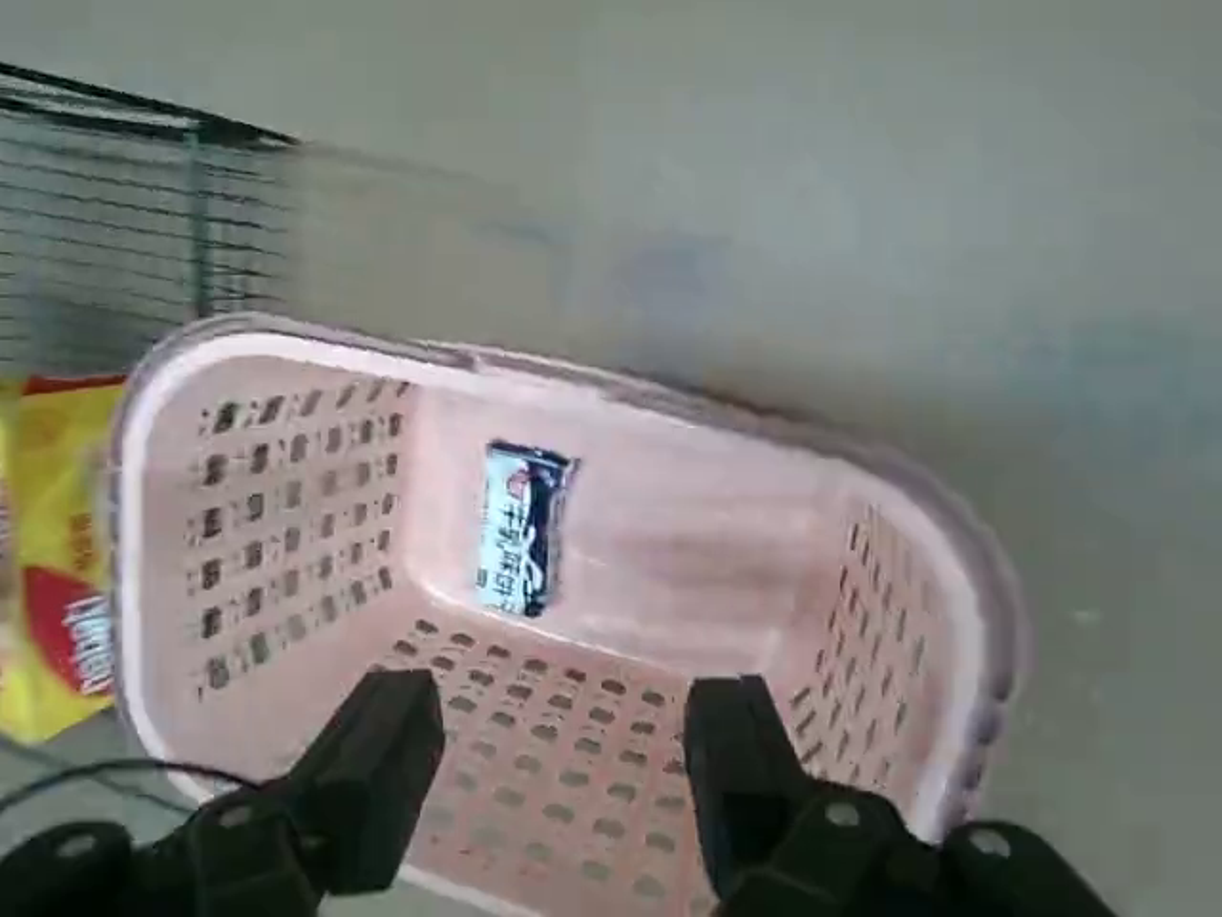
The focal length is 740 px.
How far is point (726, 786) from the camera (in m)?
0.103
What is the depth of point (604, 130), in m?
0.358
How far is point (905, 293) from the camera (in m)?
0.343
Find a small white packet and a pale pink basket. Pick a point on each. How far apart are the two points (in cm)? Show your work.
Small white packet: at (520, 532), depth ~ 38.4 cm
Pale pink basket: at (726, 554), depth ~ 38.5 cm
Offset across the image ~ 10.8 cm
Depth offset = 38.5 - 38.4 = 0.1 cm
Straight-line distance = sqrt(offset across the image**2 + depth offset**2) = sqrt(10.8**2 + 0.1**2) = 10.8 cm
